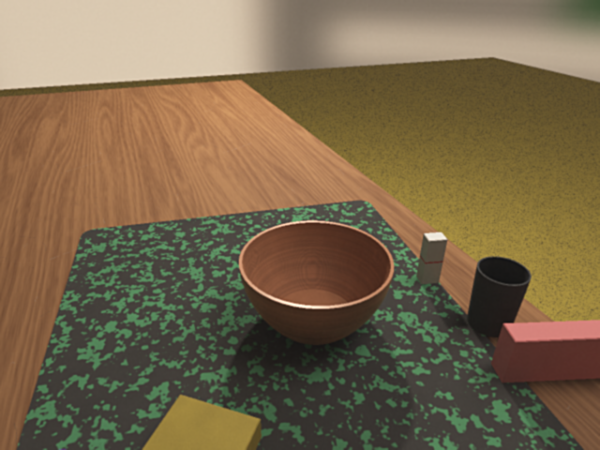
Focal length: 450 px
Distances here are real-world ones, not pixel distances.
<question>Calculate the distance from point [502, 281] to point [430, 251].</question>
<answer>76 mm</answer>
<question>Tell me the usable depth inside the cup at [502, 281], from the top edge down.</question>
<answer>61 mm</answer>
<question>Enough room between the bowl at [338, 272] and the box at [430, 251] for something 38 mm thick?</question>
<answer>yep</answer>
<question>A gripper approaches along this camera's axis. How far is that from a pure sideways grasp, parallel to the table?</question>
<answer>30°</answer>
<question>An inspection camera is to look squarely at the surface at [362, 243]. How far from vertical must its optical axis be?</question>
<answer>82°</answer>
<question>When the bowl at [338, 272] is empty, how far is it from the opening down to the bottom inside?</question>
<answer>67 mm</answer>
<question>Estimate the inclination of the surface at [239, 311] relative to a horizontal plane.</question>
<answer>0°</answer>
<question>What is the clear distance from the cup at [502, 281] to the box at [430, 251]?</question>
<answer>48 mm</answer>
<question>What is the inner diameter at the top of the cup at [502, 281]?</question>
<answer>44 mm</answer>
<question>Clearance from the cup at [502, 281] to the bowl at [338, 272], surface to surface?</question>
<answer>79 mm</answer>
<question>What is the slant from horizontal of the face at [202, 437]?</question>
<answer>0°</answer>
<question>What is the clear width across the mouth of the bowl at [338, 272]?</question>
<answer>137 mm</answer>
